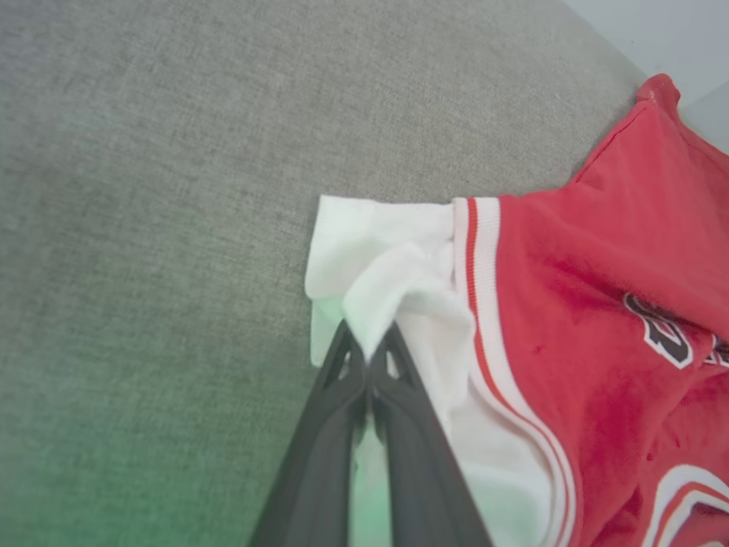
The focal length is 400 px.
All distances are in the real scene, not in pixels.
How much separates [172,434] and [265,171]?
0.238ft

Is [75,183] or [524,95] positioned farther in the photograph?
[524,95]

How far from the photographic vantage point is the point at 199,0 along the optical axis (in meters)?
0.121

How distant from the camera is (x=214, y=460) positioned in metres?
0.098

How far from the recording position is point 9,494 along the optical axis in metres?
0.081

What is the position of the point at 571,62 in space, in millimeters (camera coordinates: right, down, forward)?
(119, -121, 219)

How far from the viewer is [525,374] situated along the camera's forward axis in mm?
126

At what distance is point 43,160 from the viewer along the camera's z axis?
3.63 inches

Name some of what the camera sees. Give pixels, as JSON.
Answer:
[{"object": "white sleeve", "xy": [392, 278]}]

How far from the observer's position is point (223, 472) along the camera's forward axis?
0.099 m

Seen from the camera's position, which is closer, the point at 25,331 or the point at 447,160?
the point at 25,331

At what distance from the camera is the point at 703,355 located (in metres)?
0.156

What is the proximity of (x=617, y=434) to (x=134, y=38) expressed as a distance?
0.193 metres

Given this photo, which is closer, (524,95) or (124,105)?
(124,105)

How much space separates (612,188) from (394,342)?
141 mm

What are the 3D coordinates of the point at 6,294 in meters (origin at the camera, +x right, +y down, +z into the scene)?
(-0.077, 0.005, 0.085)

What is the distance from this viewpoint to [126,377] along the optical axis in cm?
9.3

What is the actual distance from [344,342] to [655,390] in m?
0.123
